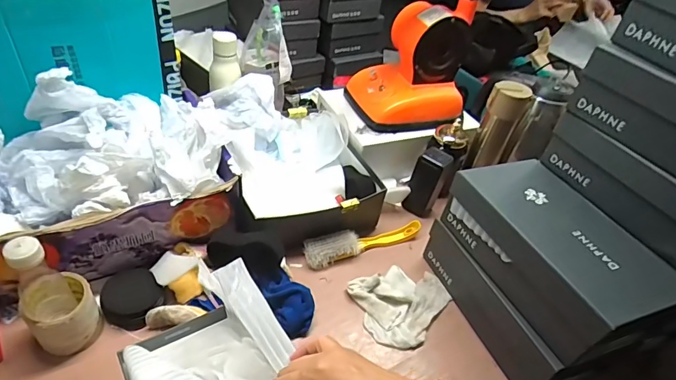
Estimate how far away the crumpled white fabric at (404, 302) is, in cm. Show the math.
Edge pixels: (348, 295), (450, 295)
True size parallel to the image plane ≈ 17.0 cm
Size in pixels = 450 - 348 = 102 px
Focal length ≈ 440 px
Distance from the camera = focal length * true size / size in pixels = 440 * 17.0 / 102 = 73.3 cm
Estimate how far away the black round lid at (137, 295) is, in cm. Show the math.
Edge pixels: (99, 299), (165, 299)
True size parallel to the image plane ≈ 10.1 cm
Size in pixels = 165 - 99 = 66 px
Distance from the camera = focal length * true size / size in pixels = 440 * 10.1 / 66 = 67.3 cm
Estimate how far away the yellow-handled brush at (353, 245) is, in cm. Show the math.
Edge pixels: (304, 256), (421, 226)
True size parallel to the image plane ≈ 22.3 cm
Size in pixels = sqrt((421 - 304)^2 + (256 - 226)^2) = 121 px
Distance from the camera = focal length * true size / size in pixels = 440 * 22.3 / 121 = 81.1 cm
